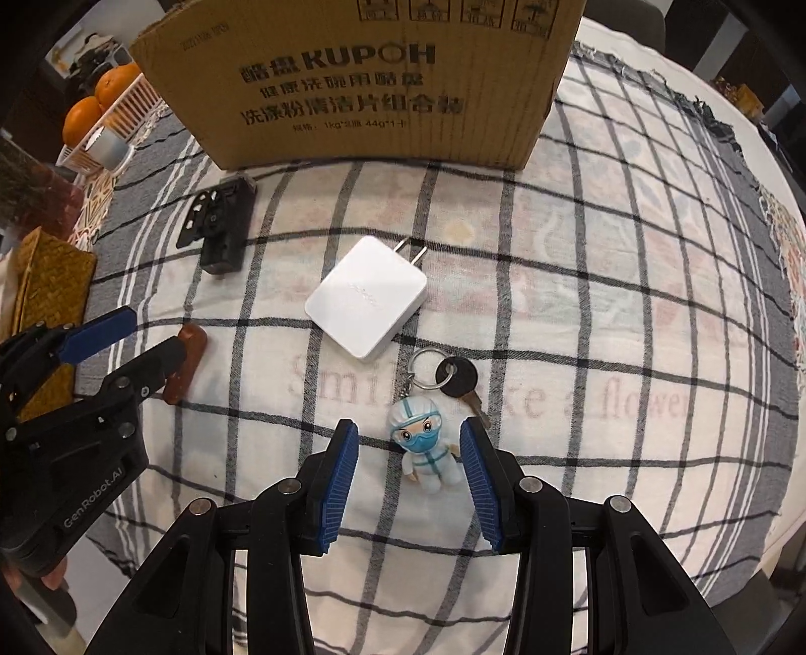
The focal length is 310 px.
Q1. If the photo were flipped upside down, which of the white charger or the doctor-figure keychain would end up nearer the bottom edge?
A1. the white charger

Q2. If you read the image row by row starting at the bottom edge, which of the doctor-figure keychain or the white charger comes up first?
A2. the doctor-figure keychain

